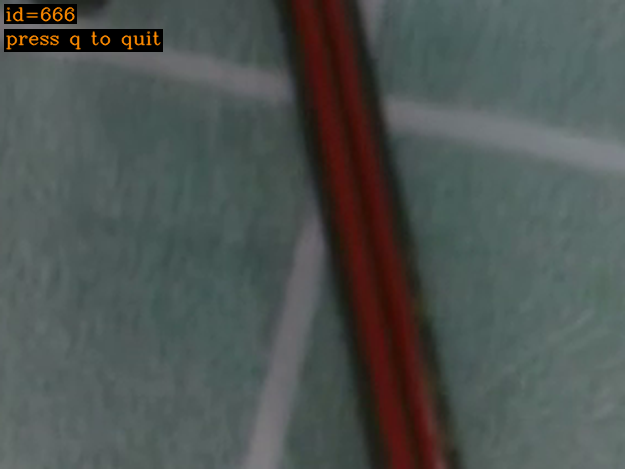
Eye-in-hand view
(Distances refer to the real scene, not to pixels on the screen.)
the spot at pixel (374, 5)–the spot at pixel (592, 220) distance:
1 inch
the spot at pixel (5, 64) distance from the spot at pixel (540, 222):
2 inches
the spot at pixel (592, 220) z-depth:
4 inches
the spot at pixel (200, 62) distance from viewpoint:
5 inches
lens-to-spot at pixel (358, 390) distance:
4 inches
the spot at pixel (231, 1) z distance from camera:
5 inches
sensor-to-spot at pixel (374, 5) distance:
5 inches
